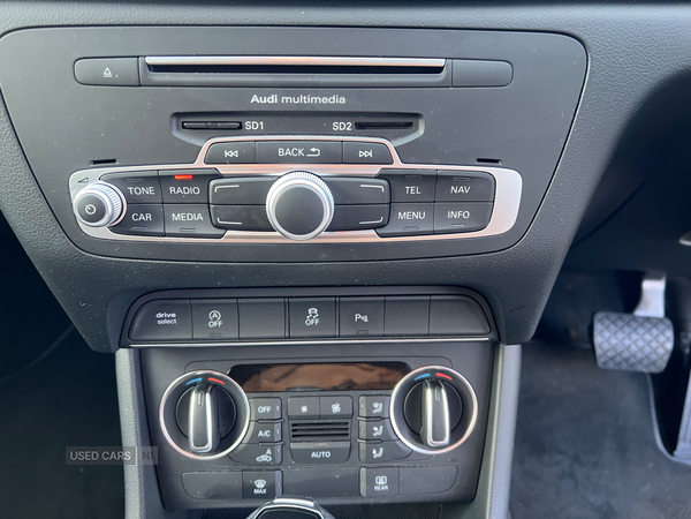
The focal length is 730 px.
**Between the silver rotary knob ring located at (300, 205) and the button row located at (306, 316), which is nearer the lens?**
the silver rotary knob ring

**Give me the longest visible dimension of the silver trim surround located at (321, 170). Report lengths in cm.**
21.4 cm

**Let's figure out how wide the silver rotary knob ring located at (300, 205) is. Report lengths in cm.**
3.1 cm

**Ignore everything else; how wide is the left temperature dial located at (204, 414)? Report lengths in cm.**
4.9 cm

